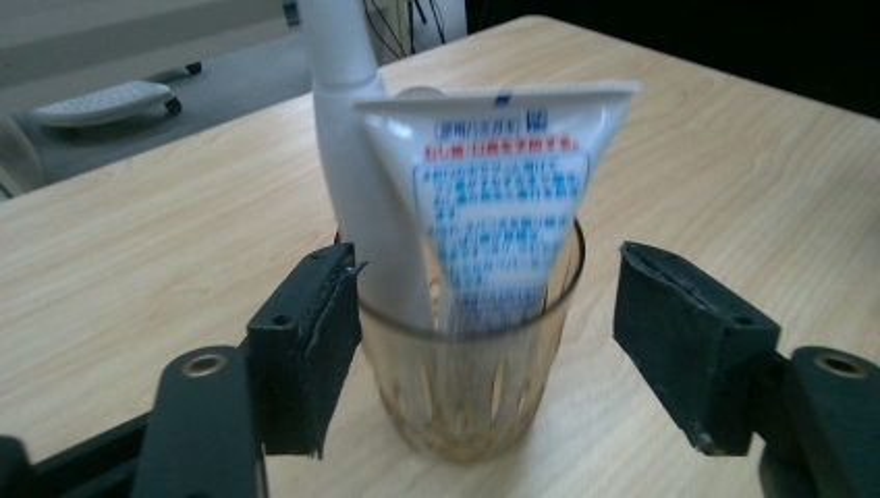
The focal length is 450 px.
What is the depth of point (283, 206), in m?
0.316
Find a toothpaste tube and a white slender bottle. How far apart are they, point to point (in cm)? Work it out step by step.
Toothpaste tube: pixel (526, 152), depth ≈ 12.5 cm
White slender bottle: pixel (376, 225), depth ≈ 15.1 cm
Gap across the image ≈ 4.9 cm
Depth gap = 15.1 - 12.5 = 2.6 cm
Distance = sqrt(gap across the image^2 + depth gap^2) = sqrt(4.9^2 + 2.6^2) = 5.5 cm
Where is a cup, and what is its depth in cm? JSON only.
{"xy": [463, 380], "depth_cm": 14.9}
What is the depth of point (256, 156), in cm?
36.2
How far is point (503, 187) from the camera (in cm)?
12.7
